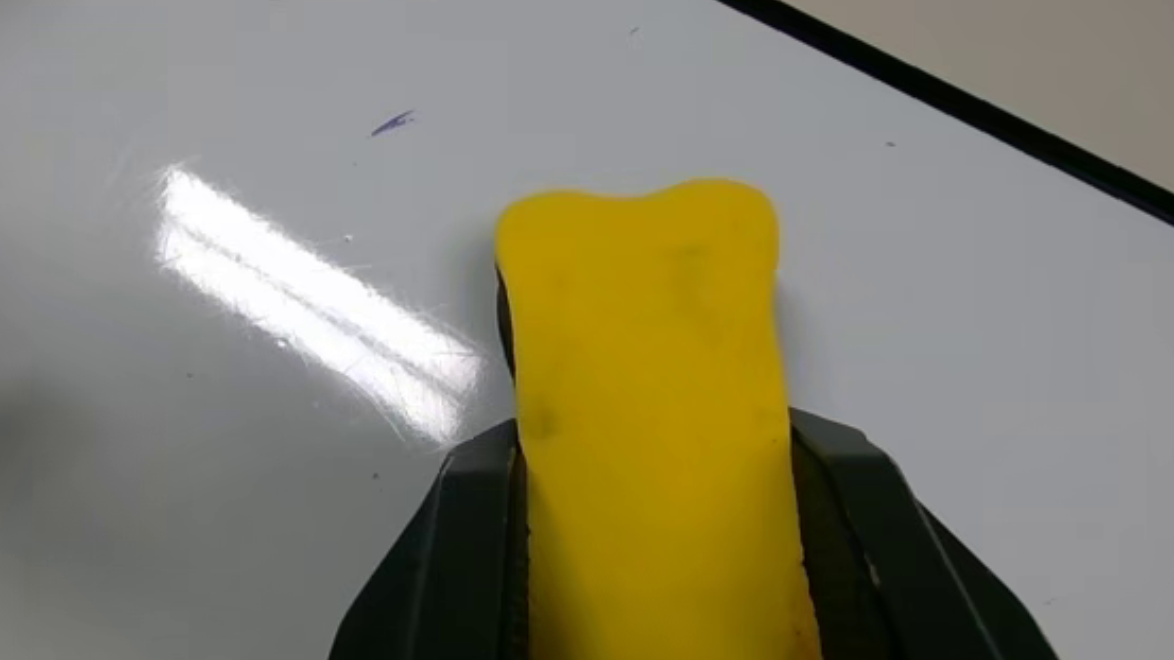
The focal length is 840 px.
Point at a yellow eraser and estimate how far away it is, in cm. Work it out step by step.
Position in the image: (671, 620)
Opposite edges: (530, 494), (790, 475)
Size in the image = √((790 - 530)² + (494 - 475)²) = 261 px
True size ≈ 2.7 cm
Depth = focal length · true size / size in the image = 840 · 2.7 / 261 = 8.7 cm
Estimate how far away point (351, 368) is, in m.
0.12
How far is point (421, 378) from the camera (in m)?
0.12
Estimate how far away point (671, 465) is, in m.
0.09
